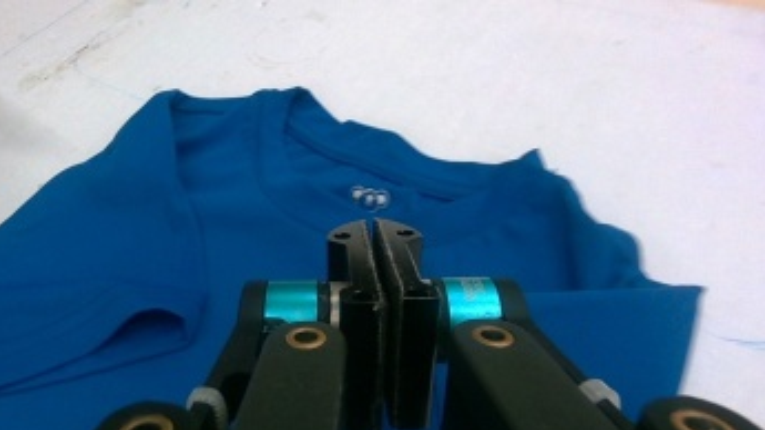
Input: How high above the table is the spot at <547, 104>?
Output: 0.0 in
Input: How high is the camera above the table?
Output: 6.4 in
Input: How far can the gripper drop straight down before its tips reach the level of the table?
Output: 2.6 in
